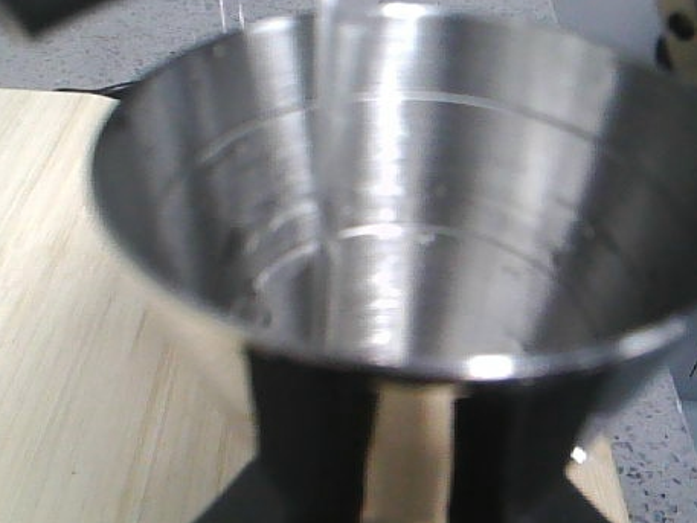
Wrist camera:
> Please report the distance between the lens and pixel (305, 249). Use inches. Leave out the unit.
4.7
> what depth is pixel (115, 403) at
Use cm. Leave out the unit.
20.7
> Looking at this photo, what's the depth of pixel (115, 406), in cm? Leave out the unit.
20.6
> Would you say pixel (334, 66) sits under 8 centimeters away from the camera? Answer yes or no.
no
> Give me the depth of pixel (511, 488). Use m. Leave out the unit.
0.061
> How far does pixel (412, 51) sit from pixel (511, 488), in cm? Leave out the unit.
6.4
